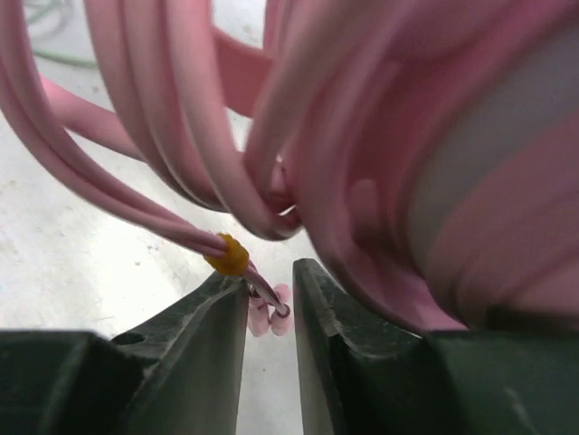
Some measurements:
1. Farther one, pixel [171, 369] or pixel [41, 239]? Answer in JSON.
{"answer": "pixel [41, 239]"}
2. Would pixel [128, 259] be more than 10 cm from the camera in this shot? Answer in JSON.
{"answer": true}
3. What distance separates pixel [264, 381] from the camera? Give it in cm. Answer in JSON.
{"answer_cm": 21.1}
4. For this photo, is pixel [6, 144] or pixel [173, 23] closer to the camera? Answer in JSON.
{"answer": "pixel [173, 23]"}
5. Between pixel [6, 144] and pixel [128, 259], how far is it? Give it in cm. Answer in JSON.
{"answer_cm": 9.3}
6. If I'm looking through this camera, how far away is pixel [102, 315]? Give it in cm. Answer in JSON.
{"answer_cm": 19.3}
